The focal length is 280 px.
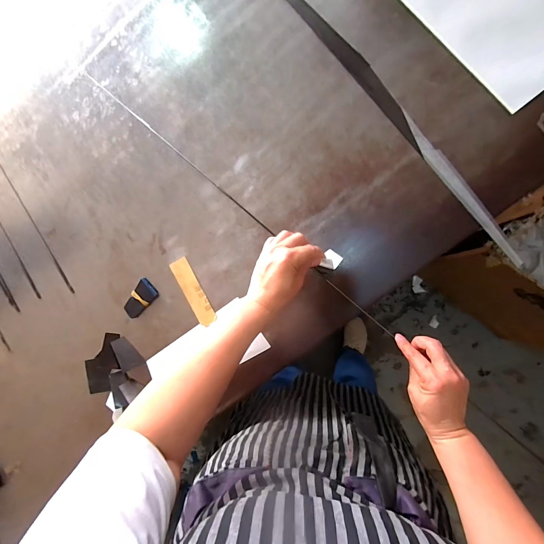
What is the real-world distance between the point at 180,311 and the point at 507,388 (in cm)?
150.4

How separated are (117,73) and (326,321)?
577 mm

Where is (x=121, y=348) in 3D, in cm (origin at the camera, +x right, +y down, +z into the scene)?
(-26.8, 13.6, 50.5)

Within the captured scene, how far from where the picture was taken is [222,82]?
48.3 centimetres

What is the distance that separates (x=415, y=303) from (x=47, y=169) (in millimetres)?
1281

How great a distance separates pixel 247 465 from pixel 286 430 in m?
0.086

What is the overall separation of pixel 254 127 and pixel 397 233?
0.290 meters

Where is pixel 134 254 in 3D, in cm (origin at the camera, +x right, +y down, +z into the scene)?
(-24.7, -3.2, 51.0)

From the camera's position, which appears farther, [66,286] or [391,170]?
[66,286]

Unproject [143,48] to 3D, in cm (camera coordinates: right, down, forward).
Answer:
(-22.9, -40.1, 50.9)

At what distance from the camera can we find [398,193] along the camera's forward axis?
17.03 inches

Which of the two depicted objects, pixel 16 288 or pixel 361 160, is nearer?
pixel 361 160

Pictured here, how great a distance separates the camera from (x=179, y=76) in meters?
0.495

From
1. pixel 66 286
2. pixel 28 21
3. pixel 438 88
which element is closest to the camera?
pixel 438 88

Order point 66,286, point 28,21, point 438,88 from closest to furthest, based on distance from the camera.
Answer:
point 438,88, point 66,286, point 28,21

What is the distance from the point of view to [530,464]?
1258 millimetres

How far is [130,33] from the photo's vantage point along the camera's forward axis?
0.512 meters

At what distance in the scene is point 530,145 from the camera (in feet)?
1.334

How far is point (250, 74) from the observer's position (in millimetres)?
476

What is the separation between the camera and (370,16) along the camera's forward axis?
441 millimetres

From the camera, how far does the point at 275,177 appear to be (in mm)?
465

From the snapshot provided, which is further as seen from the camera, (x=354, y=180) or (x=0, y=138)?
(x=0, y=138)

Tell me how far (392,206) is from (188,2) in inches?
19.43
